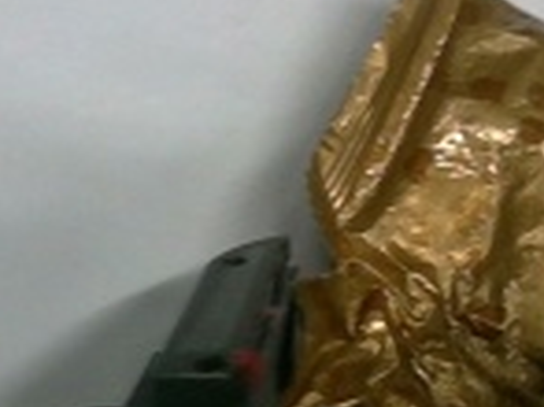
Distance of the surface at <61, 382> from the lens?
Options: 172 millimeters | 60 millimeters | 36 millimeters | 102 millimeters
102 millimeters
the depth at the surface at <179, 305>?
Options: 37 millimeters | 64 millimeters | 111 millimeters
111 millimeters
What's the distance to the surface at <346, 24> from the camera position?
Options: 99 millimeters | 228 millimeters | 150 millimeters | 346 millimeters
150 millimeters
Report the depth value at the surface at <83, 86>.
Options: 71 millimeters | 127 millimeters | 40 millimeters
127 millimeters
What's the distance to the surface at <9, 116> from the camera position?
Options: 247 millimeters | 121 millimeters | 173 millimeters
121 millimeters
